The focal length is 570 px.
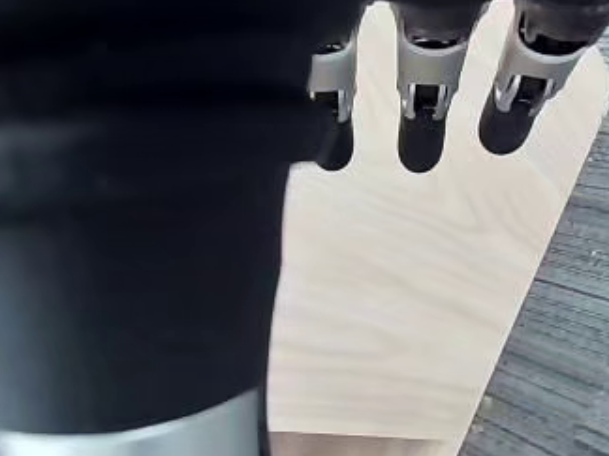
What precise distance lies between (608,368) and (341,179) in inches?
15.08

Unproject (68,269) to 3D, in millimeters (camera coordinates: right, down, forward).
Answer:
(-21, 4, 52)

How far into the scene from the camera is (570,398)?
0.58m

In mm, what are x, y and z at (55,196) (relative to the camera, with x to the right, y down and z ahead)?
(-21, -3, 50)

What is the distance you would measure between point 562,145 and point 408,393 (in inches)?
12.23

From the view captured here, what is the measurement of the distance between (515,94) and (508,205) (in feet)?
1.36

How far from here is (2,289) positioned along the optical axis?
0.177ft

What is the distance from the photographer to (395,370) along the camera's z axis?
49.7cm

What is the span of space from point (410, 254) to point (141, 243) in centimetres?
42.7

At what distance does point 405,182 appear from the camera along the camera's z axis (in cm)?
44.0

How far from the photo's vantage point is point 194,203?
2.14 inches

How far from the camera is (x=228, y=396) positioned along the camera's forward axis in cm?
6.0

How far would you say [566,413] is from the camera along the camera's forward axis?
22.74 inches

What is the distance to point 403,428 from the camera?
53.9cm

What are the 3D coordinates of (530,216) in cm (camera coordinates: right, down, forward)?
(24.2, -1.2, 60.0)

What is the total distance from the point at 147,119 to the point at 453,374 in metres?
0.58

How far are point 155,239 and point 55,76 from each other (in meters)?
0.01

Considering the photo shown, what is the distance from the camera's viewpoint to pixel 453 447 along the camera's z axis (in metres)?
0.64
